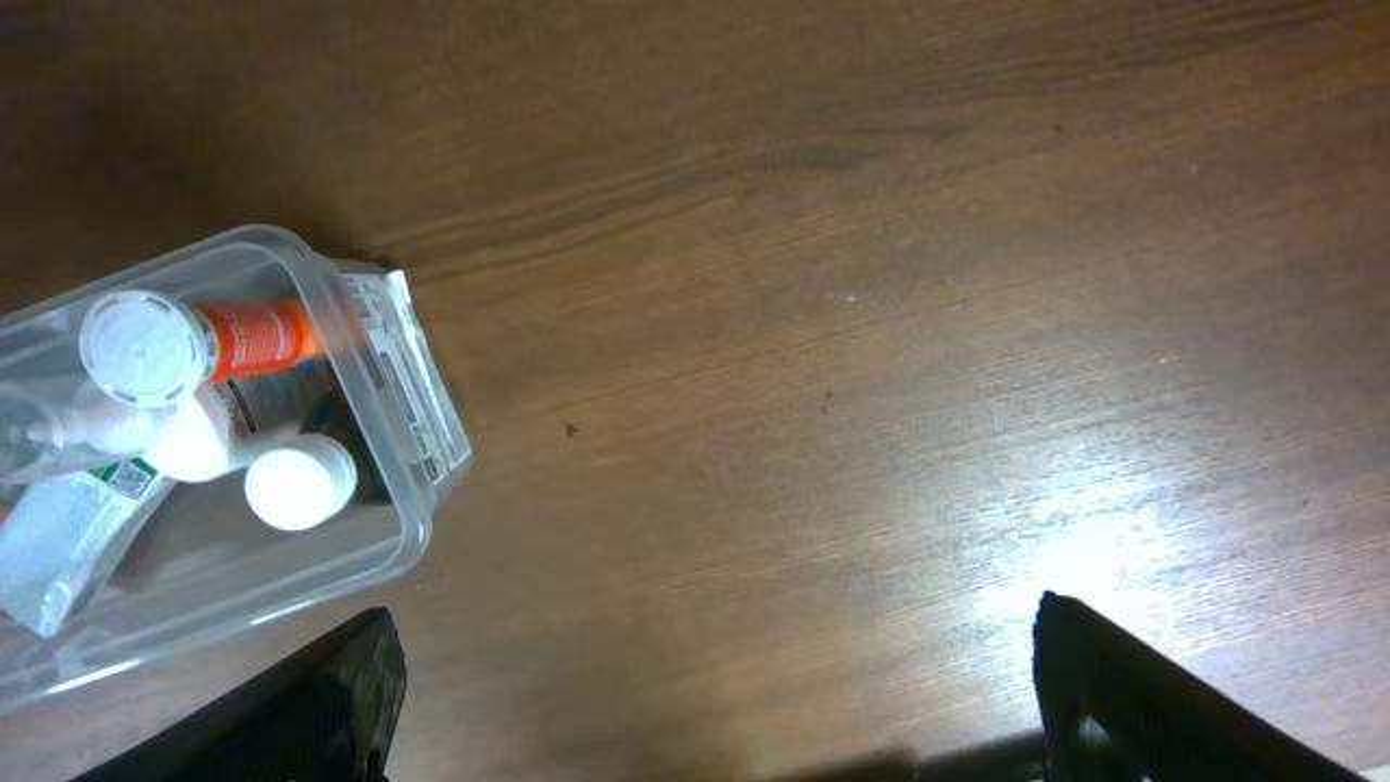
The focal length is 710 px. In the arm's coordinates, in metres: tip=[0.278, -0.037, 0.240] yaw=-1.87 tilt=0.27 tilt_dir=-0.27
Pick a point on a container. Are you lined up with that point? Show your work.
Container: pixel (224, 555)
Spot straight below the gripper: (695, 381)
Gap right in the picture ≈ -0.244 m
Gap up in the picture ≈ -0.095 m
Picture right, in the arm's axes = (cos(yaw), sin(yaw)) = (cos(-1.87), sin(-1.87)) = (-0.295, -0.956)
Picture up, in the arm's axes = (-sin(yaw), cos(yaw)) = (0.956, -0.295)
Move = gap right · picture right + gap up · picture up = -0.244 · (-0.295, -0.956) + (-0.095) · (0.956, -0.295) = (-0.019, 0.261) m
New position = tip + move = (0.278, -0.037) + (-0.019, 0.261) = (0.259, 0.224) m
Length of the move = √((-0.019)² + 0.261²) = 0.262 m
Lined up (within 0.02 m)? 0.262 ≥ 0.02, so no
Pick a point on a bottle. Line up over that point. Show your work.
Bottle: pixel (161, 346)
Spot straight below the gripper: (695, 381)
Gap right in the picture ≈ -0.154 m
Gap up in the picture ≈ 0.028 m
Picture right, in the arm's axes = (cos(yaw), sin(yaw)) = (cos(-1.87), sin(-1.87)) = (-0.295, -0.956)
Picture up, in the arm's axes = (-sin(yaw), cos(yaw)) = (0.956, -0.295)
Move = gap right · picture right + gap up · picture up = -0.154 · (-0.295, -0.956) + 0.028 · (0.956, -0.295) = (0.072, 0.139) m
New position = tip + move = (0.278, -0.037) + (0.072, 0.139) = (0.350, 0.102) m
Length of the move = √(0.072² + 0.139²) = 0.157 m
Lined up to begin with (within 0.02 m)? 0.157 ≥ 0.02, so no
